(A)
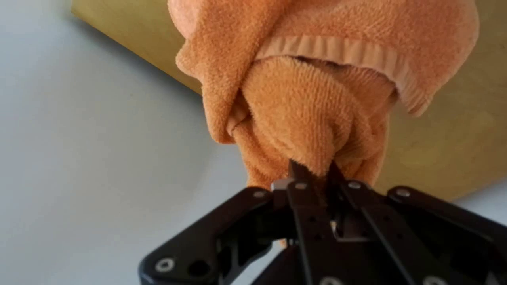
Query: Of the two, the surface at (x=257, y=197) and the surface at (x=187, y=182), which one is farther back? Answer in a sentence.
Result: Between the surface at (x=257, y=197) and the surface at (x=187, y=182), the object deeper in the scene is the surface at (x=187, y=182).
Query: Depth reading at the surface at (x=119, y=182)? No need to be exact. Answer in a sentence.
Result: The surface at (x=119, y=182) appears at a camera distance of 47 cm.
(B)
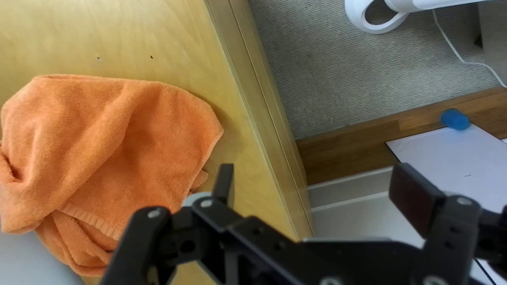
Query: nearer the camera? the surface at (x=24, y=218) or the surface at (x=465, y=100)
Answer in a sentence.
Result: Between the surface at (x=24, y=218) and the surface at (x=465, y=100), the lens is nearest to the surface at (x=24, y=218).
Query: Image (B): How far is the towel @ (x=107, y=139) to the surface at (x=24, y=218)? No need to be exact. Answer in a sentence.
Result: The direct distance between the towel @ (x=107, y=139) and the surface at (x=24, y=218) works out to 14 cm.
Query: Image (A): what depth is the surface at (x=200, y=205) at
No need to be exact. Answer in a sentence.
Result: The range from the camera to the surface at (x=200, y=205) is 50 cm.
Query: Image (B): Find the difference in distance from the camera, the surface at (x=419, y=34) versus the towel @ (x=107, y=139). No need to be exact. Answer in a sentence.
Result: The difference in camera distance, the surface at (x=419, y=34) minus the towel @ (x=107, y=139), is 66 cm.
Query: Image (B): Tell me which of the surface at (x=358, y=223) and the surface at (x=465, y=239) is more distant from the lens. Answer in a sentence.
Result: Comparing the surface at (x=358, y=223) with the surface at (x=465, y=239), the object at greater depth is the surface at (x=358, y=223).
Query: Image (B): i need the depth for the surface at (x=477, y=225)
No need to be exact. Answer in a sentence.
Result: Relative to the camera, the surface at (x=477, y=225) sits at a depth of 10 cm.
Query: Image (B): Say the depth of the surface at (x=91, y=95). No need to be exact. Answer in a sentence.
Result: The distance from the camera to the surface at (x=91, y=95) is 40 cm.
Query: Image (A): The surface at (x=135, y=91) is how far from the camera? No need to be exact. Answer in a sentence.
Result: The surface at (x=135, y=91) lies at roughly 50 cm from the camera.
